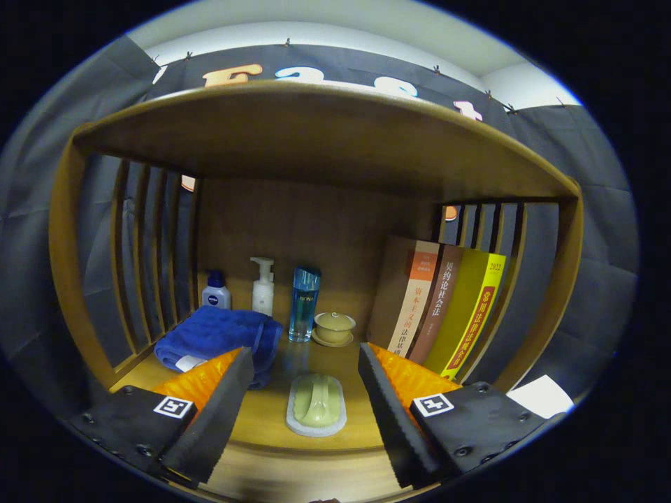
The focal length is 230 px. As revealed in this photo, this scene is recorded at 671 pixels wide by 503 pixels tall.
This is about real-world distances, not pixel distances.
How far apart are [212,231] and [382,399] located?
48.1 centimetres

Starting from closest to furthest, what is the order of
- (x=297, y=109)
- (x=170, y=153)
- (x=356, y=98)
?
1. (x=356, y=98)
2. (x=297, y=109)
3. (x=170, y=153)

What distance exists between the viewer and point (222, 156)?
0.279 m

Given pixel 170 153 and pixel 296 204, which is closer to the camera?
pixel 170 153

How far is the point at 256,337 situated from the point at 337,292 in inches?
8.97

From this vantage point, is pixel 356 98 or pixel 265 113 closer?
pixel 356 98

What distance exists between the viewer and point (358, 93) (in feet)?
0.414

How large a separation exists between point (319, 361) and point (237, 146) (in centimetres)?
42.1

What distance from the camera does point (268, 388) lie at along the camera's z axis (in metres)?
0.278

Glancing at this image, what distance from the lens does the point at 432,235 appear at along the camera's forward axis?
0.499 m

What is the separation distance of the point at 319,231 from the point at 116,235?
373 millimetres

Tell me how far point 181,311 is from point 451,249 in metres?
0.536

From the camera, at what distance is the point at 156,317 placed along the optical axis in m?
0.303

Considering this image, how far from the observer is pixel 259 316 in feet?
1.178

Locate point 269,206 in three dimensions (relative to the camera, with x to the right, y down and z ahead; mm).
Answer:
(-135, -109, 454)

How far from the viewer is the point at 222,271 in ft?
1.505

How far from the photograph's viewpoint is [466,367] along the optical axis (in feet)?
0.931

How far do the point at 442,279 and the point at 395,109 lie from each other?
0.939ft

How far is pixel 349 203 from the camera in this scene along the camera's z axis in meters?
0.473

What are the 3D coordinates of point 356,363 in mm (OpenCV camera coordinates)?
(46, 242, 387)

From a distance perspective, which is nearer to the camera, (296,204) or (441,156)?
(441,156)

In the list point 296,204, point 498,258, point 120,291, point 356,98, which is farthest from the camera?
point 296,204

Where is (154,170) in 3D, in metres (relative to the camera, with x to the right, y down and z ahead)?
(-0.280, -0.155, 0.256)
